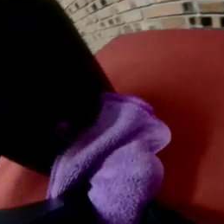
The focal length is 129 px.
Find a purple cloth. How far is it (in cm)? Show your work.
Location: (118, 157)
Edges: (78, 138), (157, 191)
Span in pixels = sqrt((157 - 78)^2 + (191 - 138)^2) = 95 px
Physical span: about 6.9 cm
Depth = focal length * physical span / span in pixels = 129 * 6.9 / 95 = 9.4 cm
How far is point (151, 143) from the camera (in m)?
0.096
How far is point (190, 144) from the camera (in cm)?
11.4
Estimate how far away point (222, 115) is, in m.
0.110
